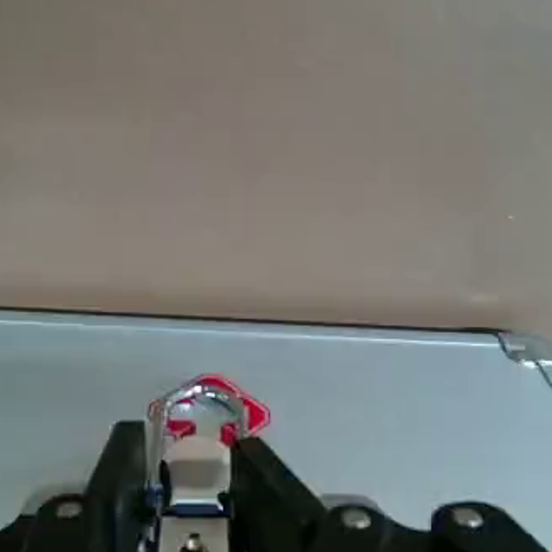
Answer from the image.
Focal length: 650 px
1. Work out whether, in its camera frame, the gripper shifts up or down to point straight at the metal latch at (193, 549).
down
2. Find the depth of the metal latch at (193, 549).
~0.138 m
